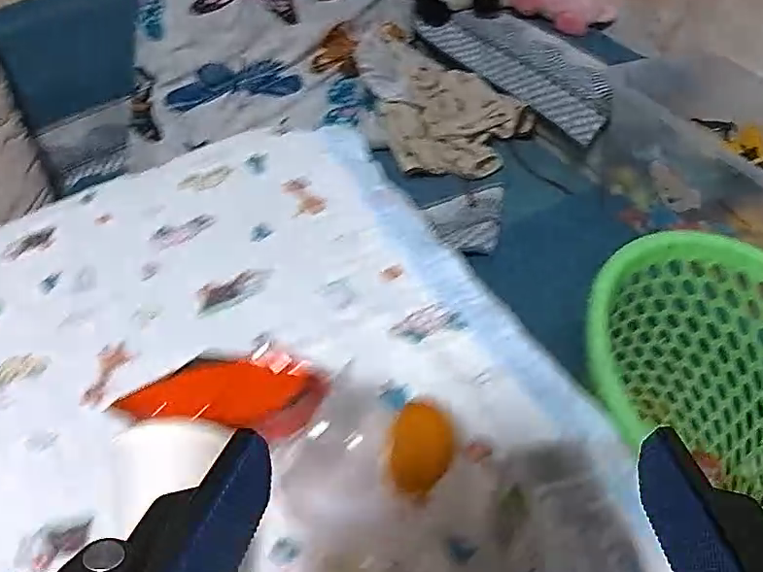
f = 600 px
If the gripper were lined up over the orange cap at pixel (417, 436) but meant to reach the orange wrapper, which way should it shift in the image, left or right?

left

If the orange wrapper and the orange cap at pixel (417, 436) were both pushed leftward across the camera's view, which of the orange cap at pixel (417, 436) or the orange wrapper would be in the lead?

the orange wrapper

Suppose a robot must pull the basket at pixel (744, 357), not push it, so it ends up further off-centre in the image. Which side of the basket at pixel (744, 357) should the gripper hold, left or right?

right

